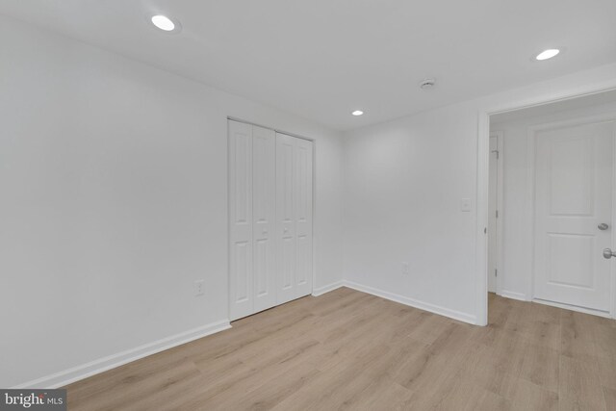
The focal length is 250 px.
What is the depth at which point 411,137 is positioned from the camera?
120 inches

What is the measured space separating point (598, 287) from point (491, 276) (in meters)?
0.94

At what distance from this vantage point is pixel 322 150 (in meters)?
3.48

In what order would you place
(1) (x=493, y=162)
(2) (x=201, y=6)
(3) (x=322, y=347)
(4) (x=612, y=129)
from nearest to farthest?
1. (2) (x=201, y=6)
2. (3) (x=322, y=347)
3. (4) (x=612, y=129)
4. (1) (x=493, y=162)

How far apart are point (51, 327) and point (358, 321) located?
8.02ft

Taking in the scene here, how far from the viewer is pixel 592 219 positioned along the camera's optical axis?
2.74 metres

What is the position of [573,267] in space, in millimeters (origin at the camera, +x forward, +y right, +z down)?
(2863, 3018, 701)

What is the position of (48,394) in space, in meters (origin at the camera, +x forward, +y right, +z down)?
(1.56, -1.61, 1.17)

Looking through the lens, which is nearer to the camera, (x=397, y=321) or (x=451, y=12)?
(x=451, y=12)

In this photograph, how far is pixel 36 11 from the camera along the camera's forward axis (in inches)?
57.5

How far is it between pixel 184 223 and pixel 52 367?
1195mm

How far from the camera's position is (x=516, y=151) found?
3.17 m

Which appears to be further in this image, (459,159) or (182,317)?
(459,159)

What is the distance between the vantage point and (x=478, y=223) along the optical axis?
253 cm

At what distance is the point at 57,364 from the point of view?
1641 millimetres

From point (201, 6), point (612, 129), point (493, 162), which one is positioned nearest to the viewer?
point (201, 6)

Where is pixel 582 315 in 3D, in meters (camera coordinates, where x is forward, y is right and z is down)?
(2.70, 2.95, 1.18)

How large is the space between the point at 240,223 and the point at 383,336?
5.76 ft

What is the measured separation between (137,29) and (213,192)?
1.26 meters

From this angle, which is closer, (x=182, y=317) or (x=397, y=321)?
(x=182, y=317)

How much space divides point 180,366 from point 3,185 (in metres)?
1.61

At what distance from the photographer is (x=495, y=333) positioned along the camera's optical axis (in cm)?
235

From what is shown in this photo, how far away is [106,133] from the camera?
1819 millimetres
